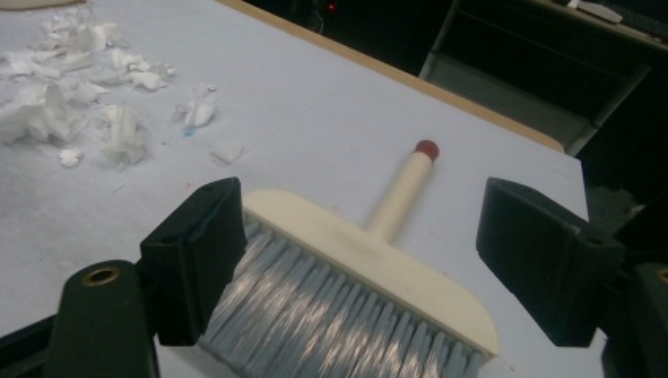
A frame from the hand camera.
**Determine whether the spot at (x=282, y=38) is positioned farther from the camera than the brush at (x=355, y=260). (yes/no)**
Yes

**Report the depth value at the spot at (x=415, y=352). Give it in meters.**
0.166 meters

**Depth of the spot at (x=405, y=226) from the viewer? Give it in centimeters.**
25.4 centimeters

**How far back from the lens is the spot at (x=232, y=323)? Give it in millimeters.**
161 millimeters

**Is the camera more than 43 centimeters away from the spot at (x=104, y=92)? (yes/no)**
No

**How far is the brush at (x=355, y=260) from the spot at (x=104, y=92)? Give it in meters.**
0.253 meters

